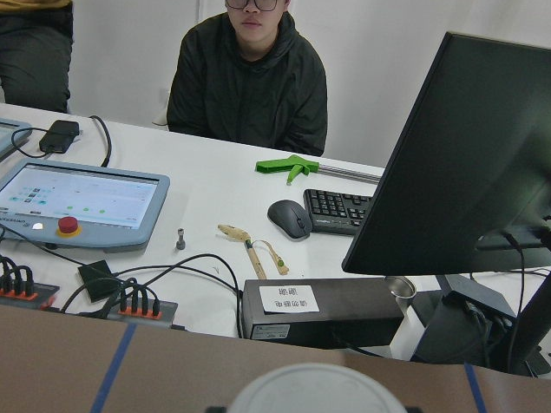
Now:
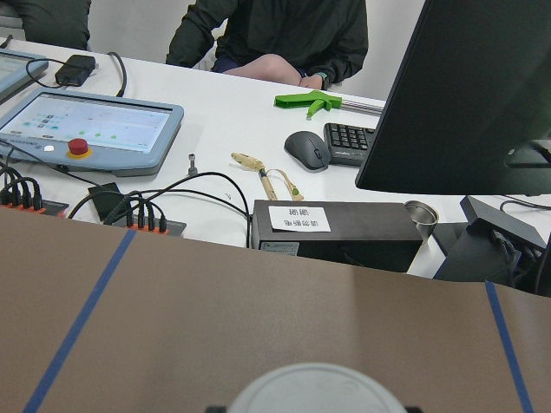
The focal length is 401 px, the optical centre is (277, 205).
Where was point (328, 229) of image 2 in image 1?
[316, 309]
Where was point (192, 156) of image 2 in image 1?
[180, 231]
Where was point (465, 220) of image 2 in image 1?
[439, 288]
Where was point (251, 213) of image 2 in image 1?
[240, 290]
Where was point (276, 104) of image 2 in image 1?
[257, 169]
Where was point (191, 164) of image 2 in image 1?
[179, 238]
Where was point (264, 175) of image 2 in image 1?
[250, 246]
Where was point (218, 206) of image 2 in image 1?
[207, 281]
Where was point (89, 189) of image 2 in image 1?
[80, 269]
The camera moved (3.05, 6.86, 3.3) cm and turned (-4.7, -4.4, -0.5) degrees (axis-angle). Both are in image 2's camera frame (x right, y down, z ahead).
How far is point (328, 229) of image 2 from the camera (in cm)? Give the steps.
In image 1: (316, 309)
Lens distortion: small
With the camera's turn undone = (316, 309) rotated by (4.7, 4.4, 0.5) degrees = (346, 276)
Shift in y = 276 - 229 = 47 px
Pixels from centre = 276 - 205 = 71 px
Depth = (focal length × move down - pixels from centre × move ahead) / shift = (401 × 6.86 - 71 × 3.3) / 47 = (2750.86 - 234.3) / 47 = 2516.56 / 47 = 53.5 cm
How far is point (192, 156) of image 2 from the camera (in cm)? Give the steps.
In image 1: (180, 231)
Lens distortion: small
With the camera's turn undone = (180, 231) rotated by (4.7, 4.4, 0.5) degrees = (212, 197)
Shift in y = 197 - 156 = 41 px
Pixels from centre = 197 - 205 = -8 px
Depth = (focal length × move down - pixels from centre × move ahead) / shift = (401 × 6.86 - (-8) × 3.3) / 41 = (2750.86 - (-26.4)) / 41 = 2777.26 / 41 = 67.7 cm
